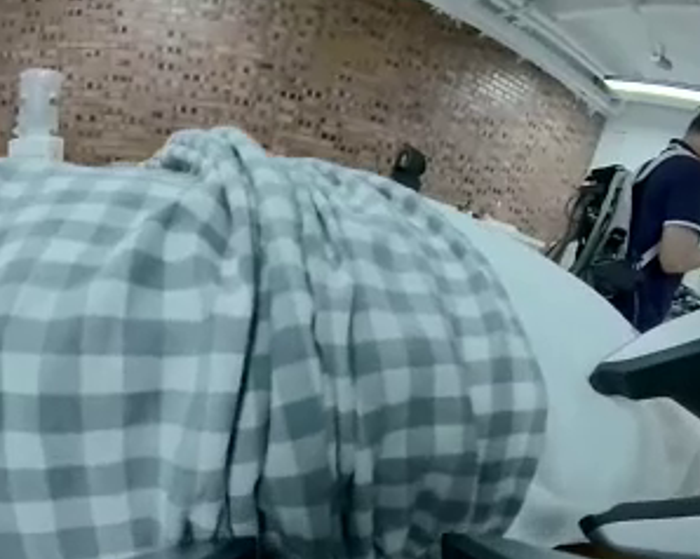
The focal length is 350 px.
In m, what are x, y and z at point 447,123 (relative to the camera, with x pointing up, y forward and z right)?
(1.524, 3.400, 0.914)

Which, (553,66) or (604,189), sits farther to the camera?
(553,66)

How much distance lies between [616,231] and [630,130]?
13.868 feet

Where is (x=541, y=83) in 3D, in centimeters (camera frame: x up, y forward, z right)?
(225.5, 362.7, 205.3)

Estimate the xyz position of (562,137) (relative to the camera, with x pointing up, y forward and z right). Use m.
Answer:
(1.819, 4.001, 2.510)

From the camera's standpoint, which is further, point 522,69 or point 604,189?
point 522,69

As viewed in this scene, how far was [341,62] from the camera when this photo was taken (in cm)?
285.9

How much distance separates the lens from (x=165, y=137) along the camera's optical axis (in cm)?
253.5

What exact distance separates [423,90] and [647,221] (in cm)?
273.9

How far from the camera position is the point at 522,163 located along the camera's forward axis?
3.91 meters

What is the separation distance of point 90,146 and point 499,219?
396.9cm

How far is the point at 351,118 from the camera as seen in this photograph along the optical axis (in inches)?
120.07

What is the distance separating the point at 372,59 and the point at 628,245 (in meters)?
2.71

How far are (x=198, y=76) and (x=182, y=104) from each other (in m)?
0.24

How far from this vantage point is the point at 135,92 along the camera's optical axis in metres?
2.35

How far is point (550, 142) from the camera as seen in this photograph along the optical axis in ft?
12.99

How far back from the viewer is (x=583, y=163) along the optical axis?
4286 mm

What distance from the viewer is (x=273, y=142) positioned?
2875 mm

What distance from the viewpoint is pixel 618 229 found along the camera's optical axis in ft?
3.09

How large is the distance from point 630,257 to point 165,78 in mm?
2955
